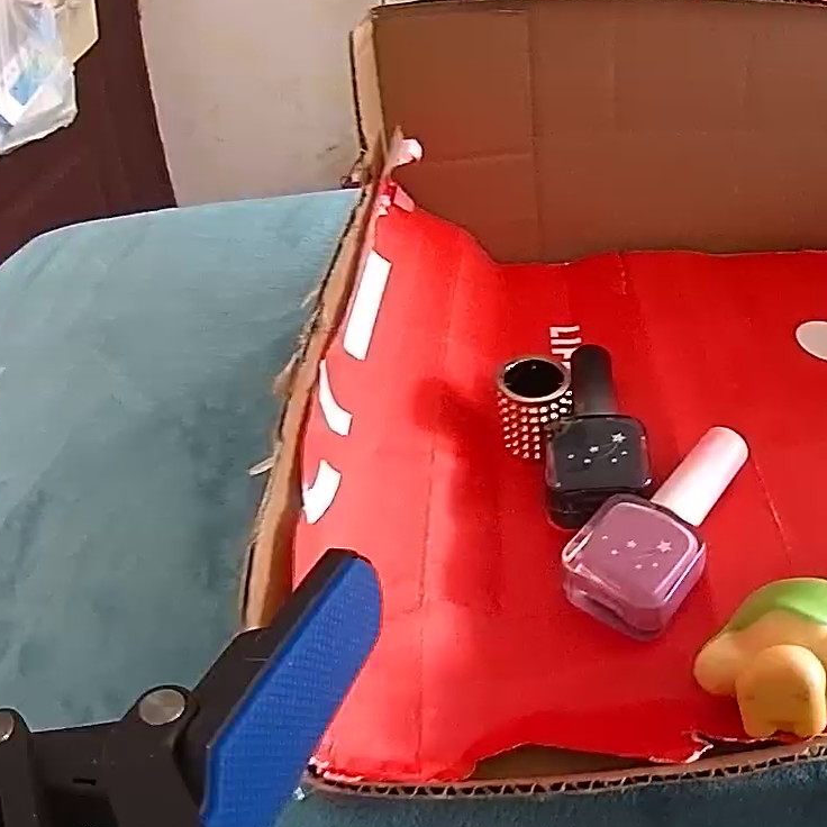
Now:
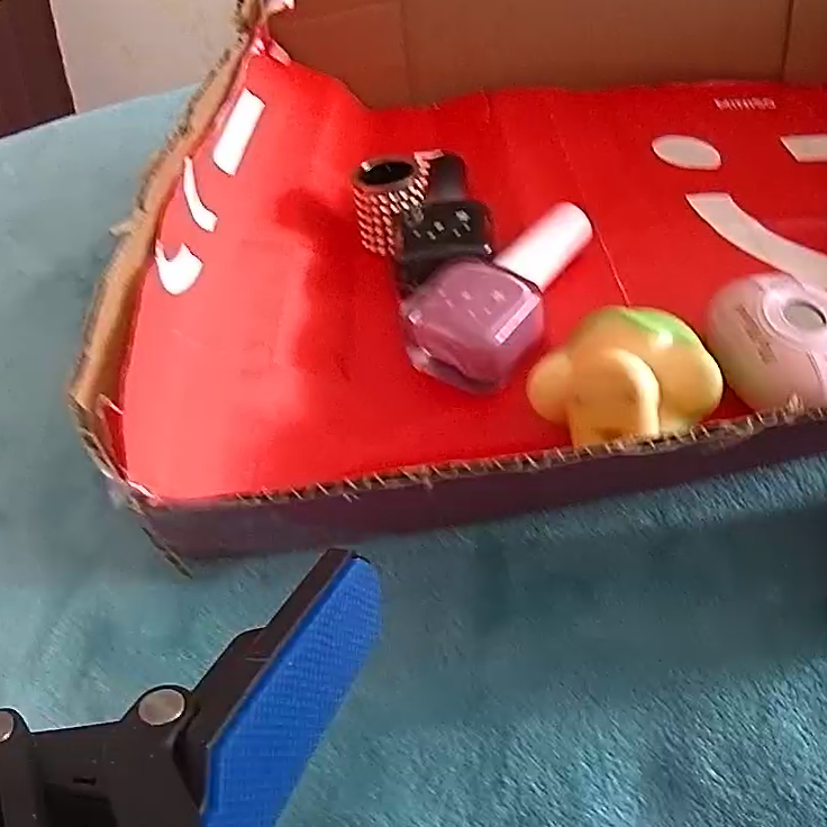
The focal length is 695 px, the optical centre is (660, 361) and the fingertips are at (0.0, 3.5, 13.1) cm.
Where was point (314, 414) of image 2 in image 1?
[470, 657]
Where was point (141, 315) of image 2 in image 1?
[294, 560]
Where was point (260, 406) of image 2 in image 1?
[415, 650]
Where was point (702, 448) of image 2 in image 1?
out of view
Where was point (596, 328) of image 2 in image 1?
[766, 617]
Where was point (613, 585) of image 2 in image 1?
out of view
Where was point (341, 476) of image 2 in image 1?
[511, 741]
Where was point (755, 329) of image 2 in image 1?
out of view
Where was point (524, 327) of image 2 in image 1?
[688, 579]
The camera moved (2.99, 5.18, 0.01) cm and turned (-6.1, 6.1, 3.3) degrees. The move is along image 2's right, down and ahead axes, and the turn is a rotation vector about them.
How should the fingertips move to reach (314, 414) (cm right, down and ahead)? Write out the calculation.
Same point in image 1: (470, 657)
Lens distortion: too large to triangulate
Depth by eye ≈ 17.9 cm
Right of the camera ≈ -9.8 cm
Down from the camera ≈ 1.5 cm
Offset = (right, down, depth) - fingertips = (-9.8, 1.5, 17.9) - (0.0, 3.5, 13.1) = (-9.8, -2.0, 4.8) cm
Is that point where the fingertips would close? no
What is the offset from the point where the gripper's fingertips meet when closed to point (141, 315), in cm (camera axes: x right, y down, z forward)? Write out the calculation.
Same point in image 1: (294, 560)
Lens distortion: too large to triangulate
Depth by eye ≈ 13.3 cm
Right of the camera ≈ -12.5 cm
Down from the camera ≈ -1.1 cm
Offset = (right, down, depth) - fingertips = (-12.5, -1.1, 13.3) - (0.0, 3.5, 13.1) = (-12.5, -4.6, 0.2) cm
Is that point where the fingertips would close? no
